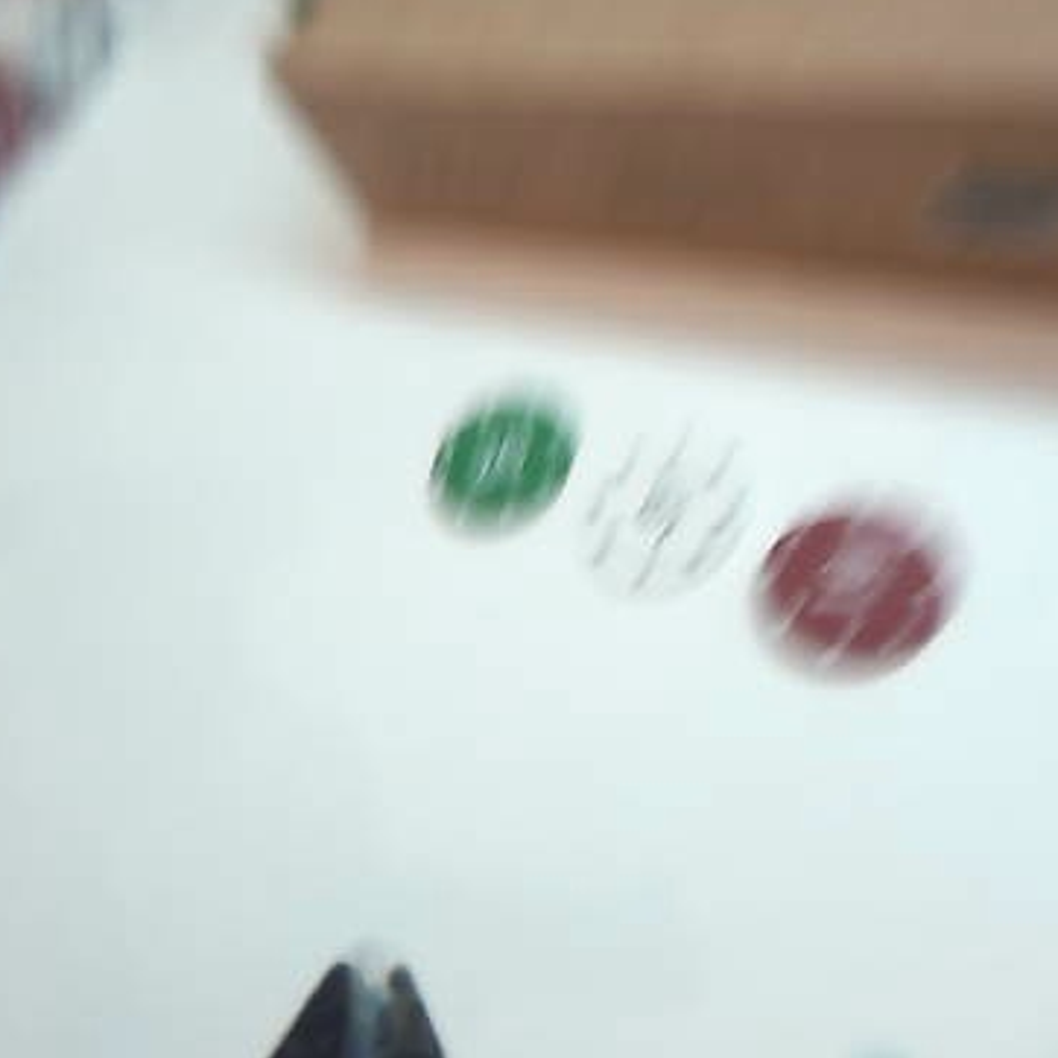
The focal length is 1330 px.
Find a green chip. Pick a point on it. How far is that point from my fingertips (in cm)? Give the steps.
Where the fingertips would meet: pixel (369, 969), depth ~ 9.6 cm
Green chip: pixel (498, 472), depth ~ 33.9 cm
Ahead = object depth - fingertip depth = 33.9 - 9.6 = 24.3 cm
Right of the fingertips ~ 1.0 cm
Down from the fingertips ~ -3.2 cm
Straight-line distance = sqrt(ahead**2 + right**2 + down**2) = sqrt(24.3**2 + 1.0**2 + (-3.2)**2) = 24.5 cm
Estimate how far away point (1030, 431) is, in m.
0.286
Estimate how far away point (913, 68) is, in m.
0.272
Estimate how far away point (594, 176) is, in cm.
33.0
